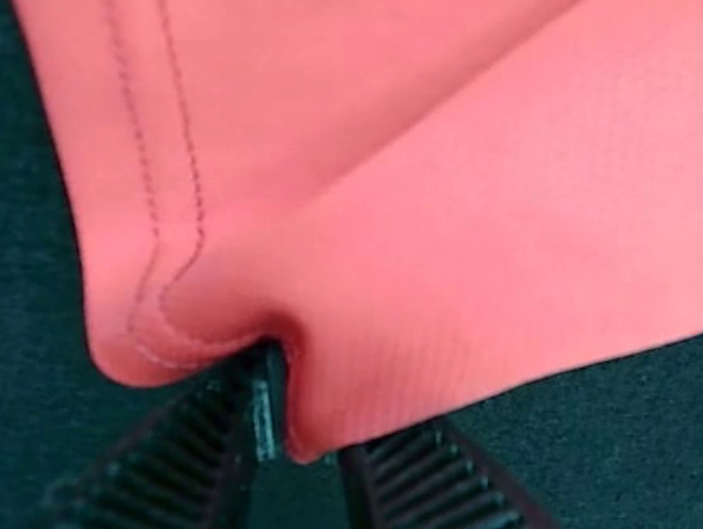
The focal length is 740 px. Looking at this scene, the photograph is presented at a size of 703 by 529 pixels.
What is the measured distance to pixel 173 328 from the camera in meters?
0.130

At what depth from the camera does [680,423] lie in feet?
0.589

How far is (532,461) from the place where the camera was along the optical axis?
0.183m

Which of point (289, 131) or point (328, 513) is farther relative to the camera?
point (328, 513)

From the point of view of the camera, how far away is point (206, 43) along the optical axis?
0.376 feet

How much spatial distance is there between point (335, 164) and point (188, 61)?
0.097 ft

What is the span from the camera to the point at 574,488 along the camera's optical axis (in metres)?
0.189

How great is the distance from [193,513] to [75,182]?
0.059 metres

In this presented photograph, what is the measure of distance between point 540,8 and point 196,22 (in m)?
0.056

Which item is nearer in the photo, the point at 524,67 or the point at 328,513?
the point at 524,67

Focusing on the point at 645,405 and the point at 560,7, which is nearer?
the point at 560,7

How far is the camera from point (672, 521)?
0.198 metres

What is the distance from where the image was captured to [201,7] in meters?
0.112

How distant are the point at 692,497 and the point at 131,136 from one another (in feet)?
0.541

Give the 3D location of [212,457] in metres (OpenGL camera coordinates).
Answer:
(-0.018, -0.026, -0.100)

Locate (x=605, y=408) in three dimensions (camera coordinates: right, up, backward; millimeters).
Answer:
(60, -34, -175)

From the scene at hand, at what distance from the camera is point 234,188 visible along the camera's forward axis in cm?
12.6

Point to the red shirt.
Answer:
(481,142)
